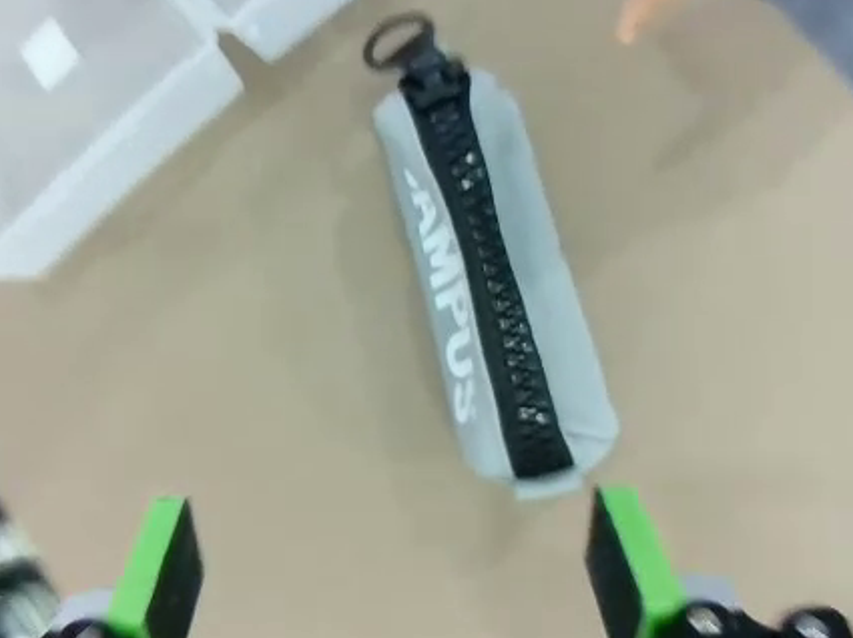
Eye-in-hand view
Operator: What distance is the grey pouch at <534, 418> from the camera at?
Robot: 30.4 centimeters
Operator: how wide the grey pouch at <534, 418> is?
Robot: 7.5 centimeters
